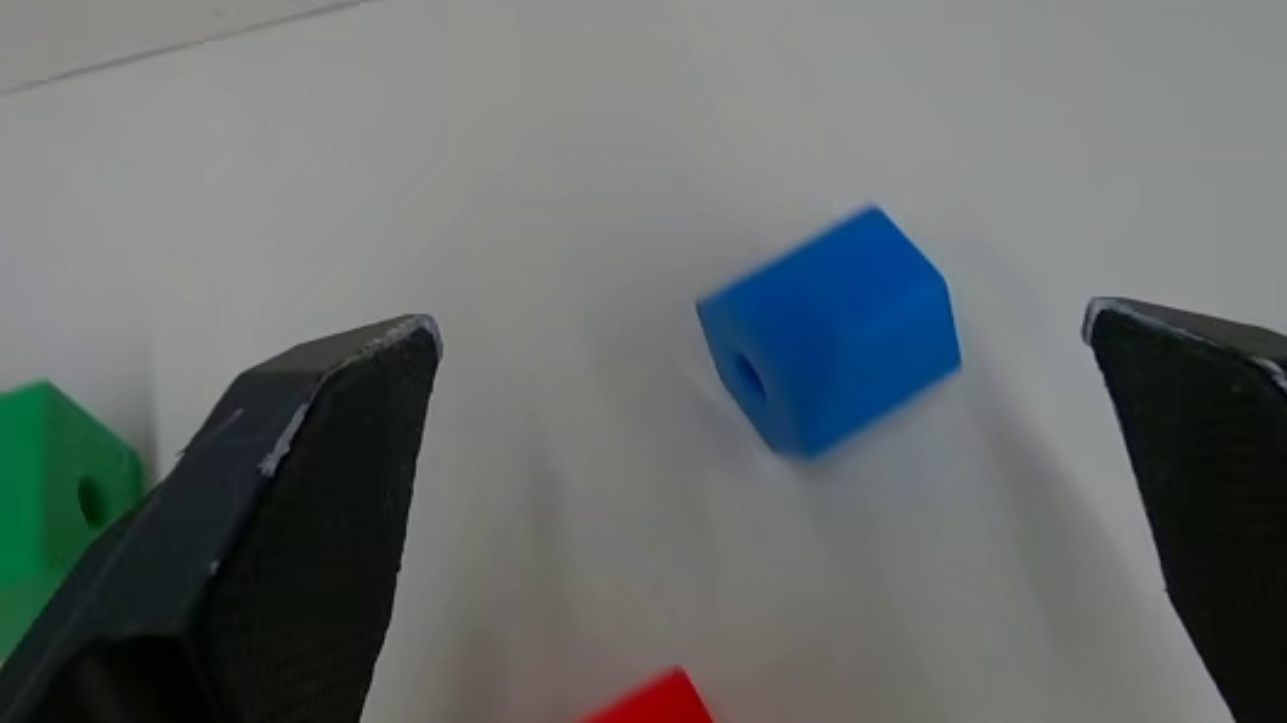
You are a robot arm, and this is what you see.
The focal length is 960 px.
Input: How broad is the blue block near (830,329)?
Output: 3.6 centimetres
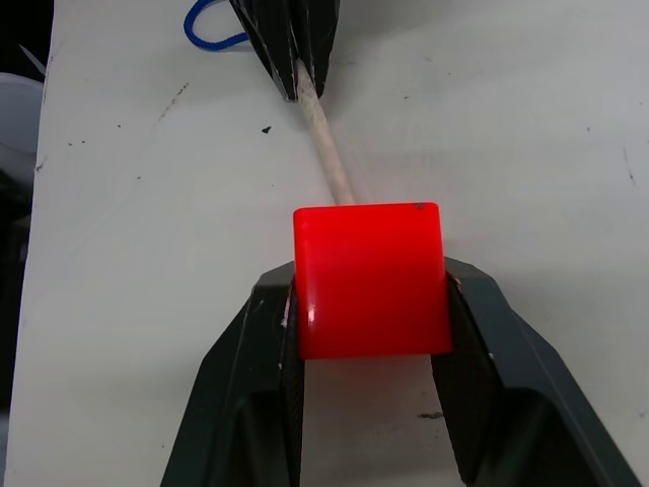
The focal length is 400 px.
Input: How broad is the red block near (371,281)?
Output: 2.8 centimetres
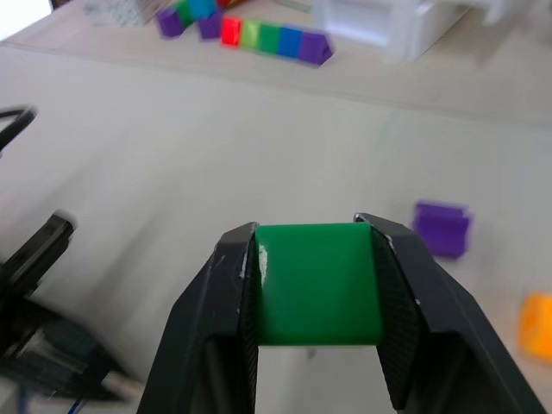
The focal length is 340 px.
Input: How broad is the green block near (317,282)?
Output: 2.7 centimetres
